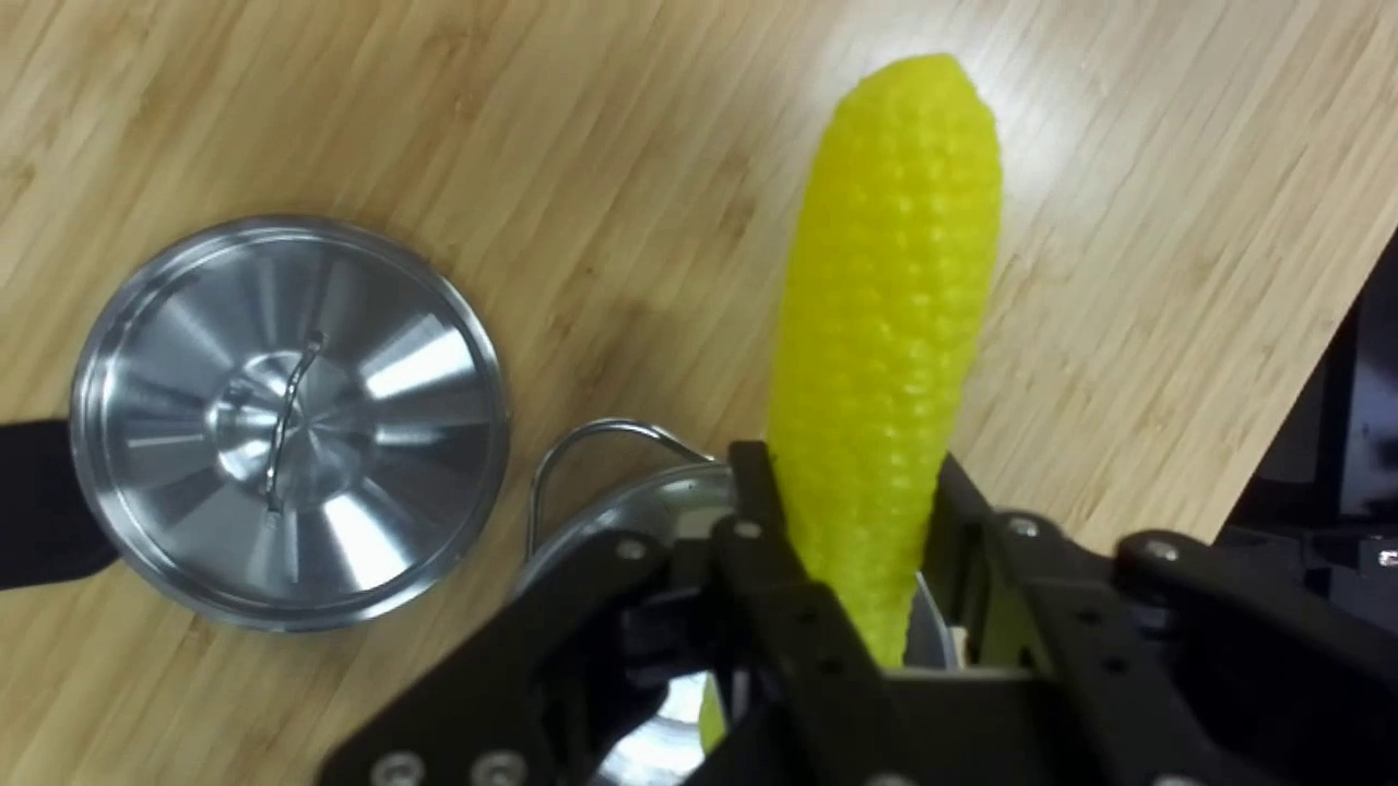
### I'd like to know the width of the metal lid seen at <294, 436>. (in centimetres) Round it.
12

### What's farther from the viewpoint: the metal lid seen at <294, 436> or the corn seen at <890, 274>?
metal lid

